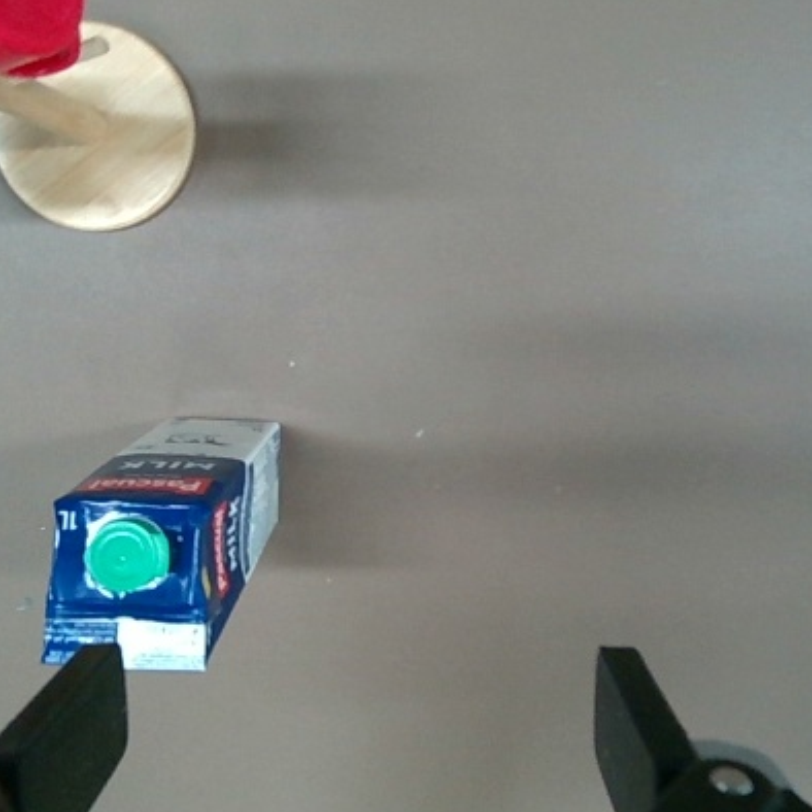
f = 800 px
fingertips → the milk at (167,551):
202 millimetres
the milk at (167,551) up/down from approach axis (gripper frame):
22 millimetres down
